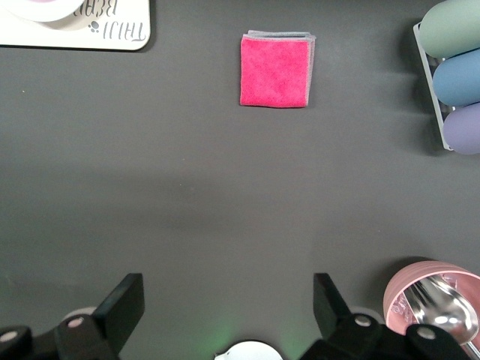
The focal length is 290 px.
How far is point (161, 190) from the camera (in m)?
0.593
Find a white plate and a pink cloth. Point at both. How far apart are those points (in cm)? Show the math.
White plate: at (42, 13), depth: about 52.2 cm
Pink cloth: at (277, 59), depth: about 49.6 cm
Offset across the image: about 43.4 cm
Depth offset = 52.2 - 49.6 = 2.6 cm
Total distance = sqrt(offset across the image^2 + depth offset^2) = sqrt(43.4^2 + 2.6^2) = 43.5 cm
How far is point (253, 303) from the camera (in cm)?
64.2
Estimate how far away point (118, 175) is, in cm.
59.2
